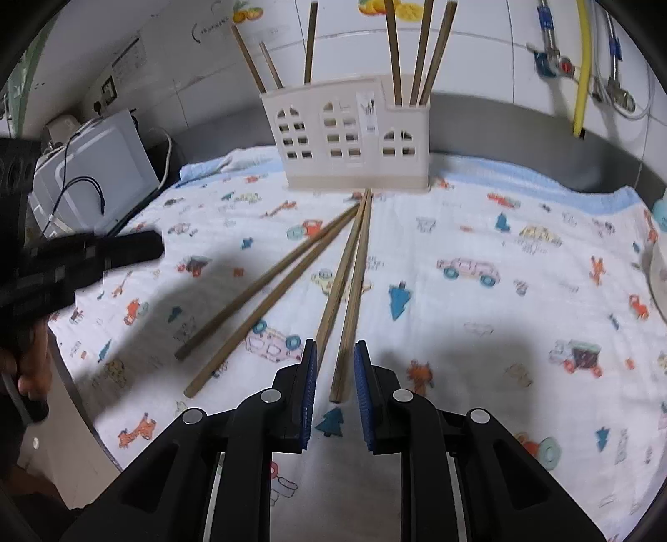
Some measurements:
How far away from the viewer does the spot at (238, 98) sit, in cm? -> about 38.1 centimetres
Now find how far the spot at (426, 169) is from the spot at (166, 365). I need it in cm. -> about 33.3 centimetres
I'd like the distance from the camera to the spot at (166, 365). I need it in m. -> about 0.174 metres
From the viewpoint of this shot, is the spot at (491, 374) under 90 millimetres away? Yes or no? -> no
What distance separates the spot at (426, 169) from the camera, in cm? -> about 26.4 centimetres
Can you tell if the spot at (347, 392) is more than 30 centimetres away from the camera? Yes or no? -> no
